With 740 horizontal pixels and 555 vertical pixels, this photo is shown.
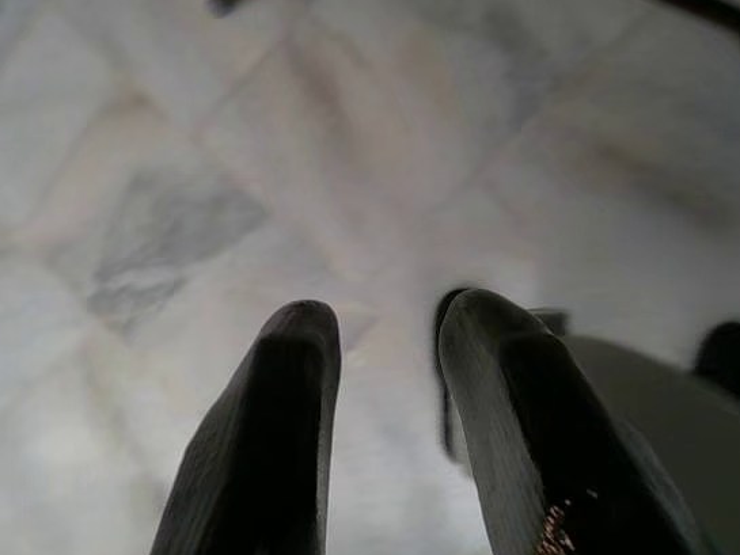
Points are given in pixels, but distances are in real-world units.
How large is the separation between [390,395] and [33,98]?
65.6 cm

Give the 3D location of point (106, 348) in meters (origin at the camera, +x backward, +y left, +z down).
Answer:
(-0.695, 0.336, 0.090)

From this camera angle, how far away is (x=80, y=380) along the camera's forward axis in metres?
0.70

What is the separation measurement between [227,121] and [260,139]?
1.92 inches

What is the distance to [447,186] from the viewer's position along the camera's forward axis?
63.7cm

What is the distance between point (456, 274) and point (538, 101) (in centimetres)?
21.7

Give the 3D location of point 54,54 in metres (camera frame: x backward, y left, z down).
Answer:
(-0.781, 0.454, -0.321)

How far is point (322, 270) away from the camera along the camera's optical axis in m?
0.66

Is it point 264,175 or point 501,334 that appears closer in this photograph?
point 501,334

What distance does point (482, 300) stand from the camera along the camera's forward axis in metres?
0.09

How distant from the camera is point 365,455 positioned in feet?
2.13

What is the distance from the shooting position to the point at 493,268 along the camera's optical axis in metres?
0.64

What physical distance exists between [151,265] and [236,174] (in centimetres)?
15.8

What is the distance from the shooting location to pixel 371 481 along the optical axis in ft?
2.13

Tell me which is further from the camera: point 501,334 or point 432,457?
point 432,457

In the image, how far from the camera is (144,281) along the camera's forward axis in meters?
0.68

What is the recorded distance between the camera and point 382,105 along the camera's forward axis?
2.109ft

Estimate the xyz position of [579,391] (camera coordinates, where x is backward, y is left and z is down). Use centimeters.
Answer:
(-6.6, -2.5, 1.3)

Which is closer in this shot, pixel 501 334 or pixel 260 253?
pixel 501 334

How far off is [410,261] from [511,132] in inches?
7.27

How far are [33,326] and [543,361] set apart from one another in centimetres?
81.0
